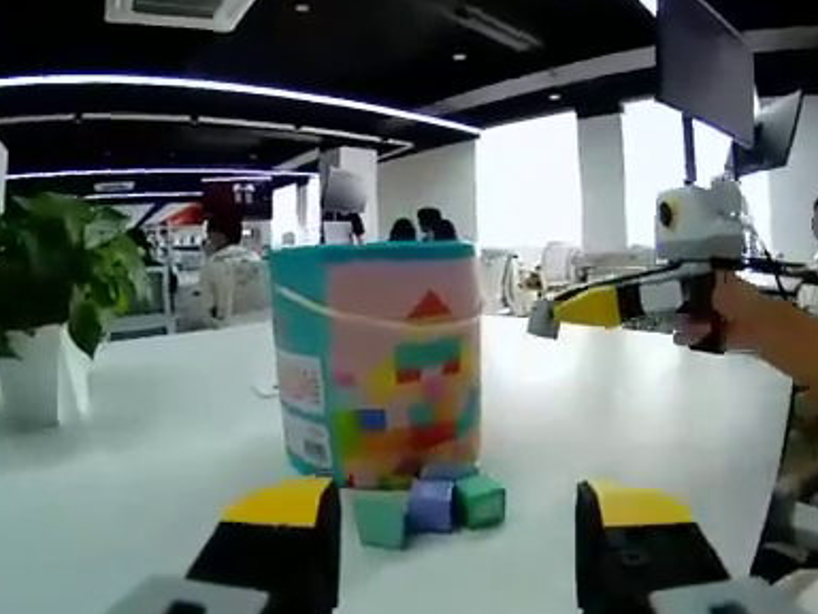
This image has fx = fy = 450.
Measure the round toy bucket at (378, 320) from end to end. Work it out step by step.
Actual size ≈ 17.1 cm
Opposite edges: (277, 365), (478, 365)
Size in pixels = 478 − 277 = 201 px
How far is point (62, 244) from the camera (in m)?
0.351
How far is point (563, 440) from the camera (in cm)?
43.2
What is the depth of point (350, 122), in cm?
564.0
